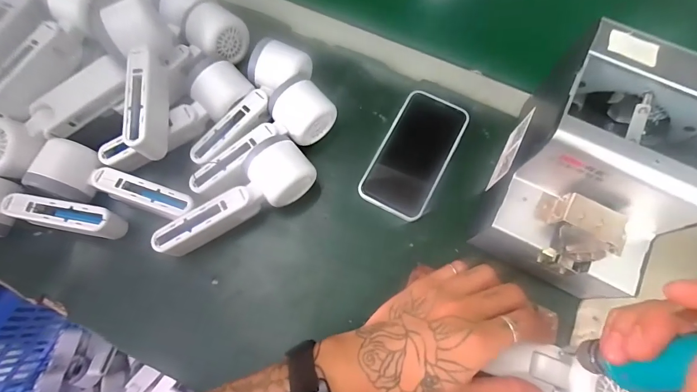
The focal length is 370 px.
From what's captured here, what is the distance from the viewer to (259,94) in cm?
38.5

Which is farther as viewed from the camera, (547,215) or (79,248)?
(79,248)

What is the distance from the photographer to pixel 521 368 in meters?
0.286

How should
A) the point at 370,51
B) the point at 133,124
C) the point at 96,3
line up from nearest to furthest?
the point at 133,124
the point at 96,3
the point at 370,51

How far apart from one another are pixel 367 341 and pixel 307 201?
0.533ft

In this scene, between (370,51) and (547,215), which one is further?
(370,51)

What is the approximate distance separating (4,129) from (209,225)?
0.213m

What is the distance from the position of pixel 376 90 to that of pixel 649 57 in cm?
25.5

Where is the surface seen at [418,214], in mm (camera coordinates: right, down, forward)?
(74, 19, 386)

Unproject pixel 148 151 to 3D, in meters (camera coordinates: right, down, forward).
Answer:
(-0.185, -0.041, 0.339)

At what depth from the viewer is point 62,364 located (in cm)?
77.8

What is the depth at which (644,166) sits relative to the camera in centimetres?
25.4

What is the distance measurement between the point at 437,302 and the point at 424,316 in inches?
0.59

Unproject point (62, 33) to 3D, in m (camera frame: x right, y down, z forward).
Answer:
(-0.285, -0.162, 0.365)

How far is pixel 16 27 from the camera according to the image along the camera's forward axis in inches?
14.41

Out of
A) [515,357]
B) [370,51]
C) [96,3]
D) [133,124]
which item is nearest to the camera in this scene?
[515,357]

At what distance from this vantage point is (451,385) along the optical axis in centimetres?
25.6

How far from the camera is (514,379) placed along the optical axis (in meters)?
0.276

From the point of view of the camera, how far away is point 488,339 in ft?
0.846

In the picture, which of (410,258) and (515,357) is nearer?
(515,357)

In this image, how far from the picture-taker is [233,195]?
1.164 feet

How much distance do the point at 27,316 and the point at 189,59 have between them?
0.642 meters

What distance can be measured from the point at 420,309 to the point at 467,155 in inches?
7.90
